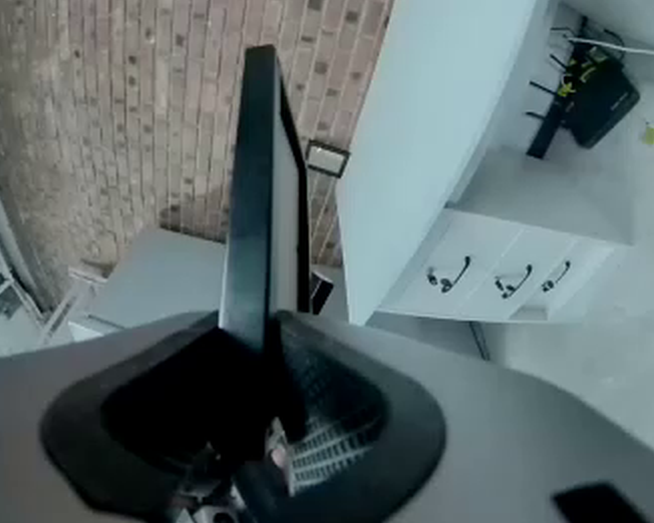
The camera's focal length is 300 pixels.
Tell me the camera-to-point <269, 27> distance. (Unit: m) Approximately 0.713 m.
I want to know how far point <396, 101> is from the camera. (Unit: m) Its depth is about 0.664 m.
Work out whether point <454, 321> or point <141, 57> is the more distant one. Point <454, 321>, by depth.
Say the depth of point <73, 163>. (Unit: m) Somewhere near 0.999 m.
